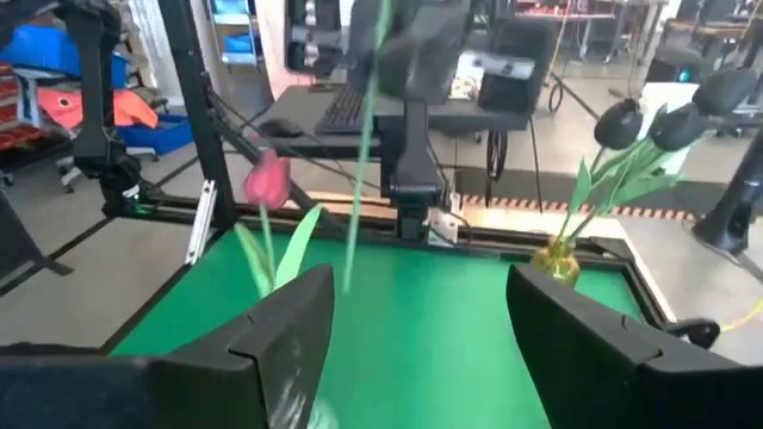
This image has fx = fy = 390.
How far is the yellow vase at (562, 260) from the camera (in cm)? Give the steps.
True span ≈ 5.6 cm
Edges: (539, 249), (579, 269)
Apparent span = √((579 − 539)² + (269 − 249)²) = 45 px
Distance from the camera = focal length × true span ÷ apparent span = 390 × 5.6 ÷ 45 = 48.5 cm
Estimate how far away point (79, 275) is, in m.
1.861
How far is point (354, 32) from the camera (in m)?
0.254
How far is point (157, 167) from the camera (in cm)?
290.5
